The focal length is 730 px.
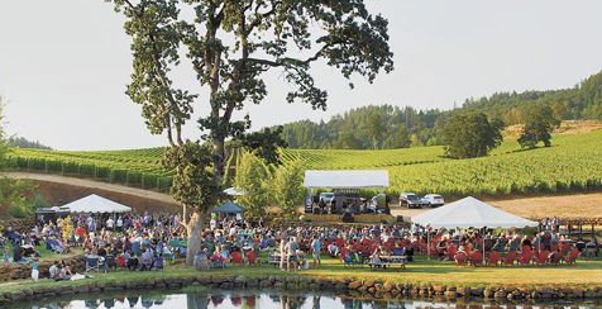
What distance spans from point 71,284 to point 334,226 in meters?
19.6

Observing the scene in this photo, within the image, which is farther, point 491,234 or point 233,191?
point 233,191

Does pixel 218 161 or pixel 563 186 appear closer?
pixel 218 161

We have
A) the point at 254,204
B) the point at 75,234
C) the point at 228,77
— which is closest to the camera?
the point at 228,77

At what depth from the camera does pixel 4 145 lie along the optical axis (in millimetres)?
29870

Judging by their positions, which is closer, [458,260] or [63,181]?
[458,260]

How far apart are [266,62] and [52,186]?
32.4 meters

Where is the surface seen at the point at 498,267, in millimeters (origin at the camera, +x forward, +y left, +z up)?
(26150, -7003, -4010)

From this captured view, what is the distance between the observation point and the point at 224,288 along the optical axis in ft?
78.8

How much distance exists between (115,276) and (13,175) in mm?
35715

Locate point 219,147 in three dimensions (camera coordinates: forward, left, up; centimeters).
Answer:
(2602, 291, 25)

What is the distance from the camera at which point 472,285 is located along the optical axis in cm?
2176

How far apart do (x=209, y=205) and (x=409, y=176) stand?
52.6m

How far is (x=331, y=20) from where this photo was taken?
25441mm

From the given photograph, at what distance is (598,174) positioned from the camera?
215 feet

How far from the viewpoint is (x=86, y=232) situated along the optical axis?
33.2 meters

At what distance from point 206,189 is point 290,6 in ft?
22.4

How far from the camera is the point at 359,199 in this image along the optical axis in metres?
43.6

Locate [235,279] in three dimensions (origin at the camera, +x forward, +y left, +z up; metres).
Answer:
(24.39, 2.18, -4.16)

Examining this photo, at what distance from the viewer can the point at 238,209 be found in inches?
1581

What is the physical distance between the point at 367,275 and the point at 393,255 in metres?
2.19

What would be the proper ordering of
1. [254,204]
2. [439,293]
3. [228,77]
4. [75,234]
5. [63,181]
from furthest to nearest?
[63,181]
[254,204]
[75,234]
[228,77]
[439,293]

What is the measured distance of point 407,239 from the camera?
1149 inches
